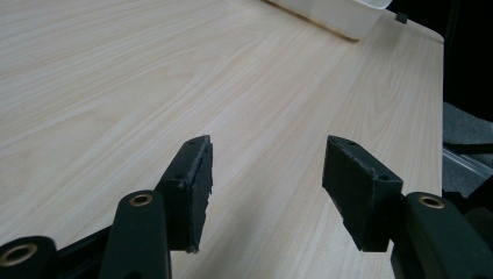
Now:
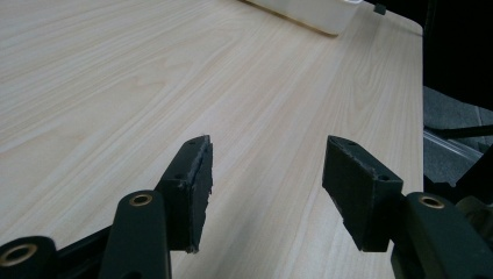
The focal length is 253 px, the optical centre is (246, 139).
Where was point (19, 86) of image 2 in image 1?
[59, 69]
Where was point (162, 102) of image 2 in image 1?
[190, 93]
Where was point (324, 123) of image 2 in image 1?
[345, 124]
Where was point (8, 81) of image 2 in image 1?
[50, 64]
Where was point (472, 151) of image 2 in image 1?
[486, 168]
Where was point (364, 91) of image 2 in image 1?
[384, 95]
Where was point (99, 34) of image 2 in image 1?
[132, 25]
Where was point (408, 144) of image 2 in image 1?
[427, 150]
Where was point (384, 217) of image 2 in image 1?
on the gripper
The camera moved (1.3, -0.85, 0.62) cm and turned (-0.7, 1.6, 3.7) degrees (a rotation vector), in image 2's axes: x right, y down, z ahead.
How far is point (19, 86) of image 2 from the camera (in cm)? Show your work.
Same point in image 1: (59, 69)
Lens distortion: small
With the camera's turn undone = (59, 69) rotated by (0.7, -1.6, -3.7) degrees = (43, 77)
Shift in x = 43 − 19 = 24 px
Pixels from centre = 43 − 246 = -203 px
Depth = (focal length × move right − pixels from centre × move ahead) / shift = (253 × 1.3 − (-203) × 0.62) / 24 = (328.9 − (-125.86)) / 24 = 454.76 / 24 = 18.9 cm
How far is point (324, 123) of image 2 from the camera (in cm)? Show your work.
Same point in image 1: (345, 124)
Lens distortion: small
With the camera's turn undone = (345, 124) rotated by (0.7, -1.6, -3.7) degrees = (336, 115)
Shift in x = 336 − 324 = 12 px
Pixels from centre = 336 − 246 = 90 px
Depth = (focal length × move right − pixels from centre × move ahead) / shift = (253 × 1.3 − 90 × 0.62) / 12 = (328.9 − 55.8) / 12 = 273.1 / 12 = 22.8 cm
